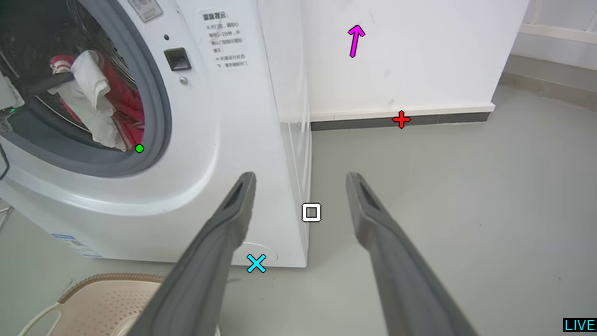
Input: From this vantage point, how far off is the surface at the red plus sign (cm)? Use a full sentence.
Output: The distance from the camera to the surface at the red plus sign comes out to 89.2 centimeters.
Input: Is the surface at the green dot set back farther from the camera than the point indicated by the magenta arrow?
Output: no
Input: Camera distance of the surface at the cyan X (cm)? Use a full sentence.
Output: The picture puts the surface at the cyan X at a depth of 52.1 centimeters.
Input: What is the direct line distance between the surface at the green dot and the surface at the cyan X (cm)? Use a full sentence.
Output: The distance separating the surface at the green dot and the surface at the cyan X is roughly 34.3 centimeters.
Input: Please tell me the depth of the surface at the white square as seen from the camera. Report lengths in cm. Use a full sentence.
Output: The z-distance from the camera to the surface at the white square is 66.6 centimeters.
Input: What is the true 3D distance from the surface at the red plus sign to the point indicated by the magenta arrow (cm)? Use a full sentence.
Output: The actual distance between the surface at the red plus sign and the point indicated by the magenta arrow is close to 38.0 centimeters.
